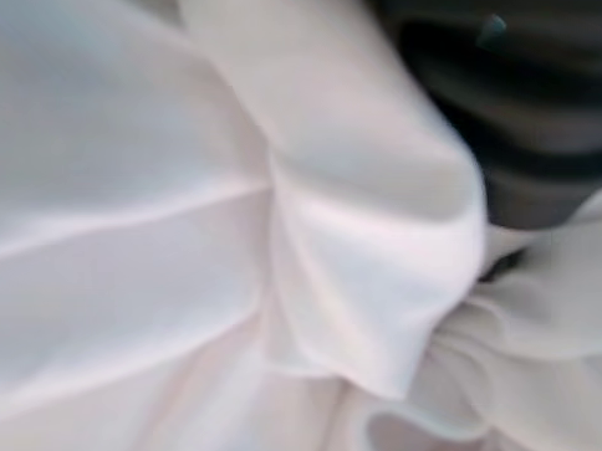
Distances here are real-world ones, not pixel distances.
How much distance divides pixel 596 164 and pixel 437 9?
0.039 m

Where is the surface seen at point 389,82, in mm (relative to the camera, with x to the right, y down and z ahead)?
(16, -25, 69)

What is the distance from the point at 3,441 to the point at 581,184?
14.4 centimetres

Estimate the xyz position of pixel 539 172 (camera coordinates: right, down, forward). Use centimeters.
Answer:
(4.2, -0.9, 6.8)

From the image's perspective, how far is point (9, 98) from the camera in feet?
0.288

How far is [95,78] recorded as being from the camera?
8.4cm

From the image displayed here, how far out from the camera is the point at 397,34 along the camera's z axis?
0.227ft

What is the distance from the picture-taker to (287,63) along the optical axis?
74 mm

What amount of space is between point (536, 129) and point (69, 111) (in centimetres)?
9.0

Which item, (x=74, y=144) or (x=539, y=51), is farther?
(x=74, y=144)

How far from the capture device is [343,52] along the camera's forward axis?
0.070m

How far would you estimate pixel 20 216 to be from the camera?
83 millimetres

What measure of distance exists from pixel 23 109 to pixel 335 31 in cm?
6.7

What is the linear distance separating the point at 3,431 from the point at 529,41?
5.47 inches

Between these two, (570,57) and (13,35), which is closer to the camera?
(570,57)

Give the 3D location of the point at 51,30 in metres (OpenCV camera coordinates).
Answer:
(-0.051, -0.040, 0.084)

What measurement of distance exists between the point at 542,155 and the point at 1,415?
0.128 meters

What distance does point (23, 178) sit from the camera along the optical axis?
0.085 metres

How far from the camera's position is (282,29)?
72 mm

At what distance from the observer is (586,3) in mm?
52
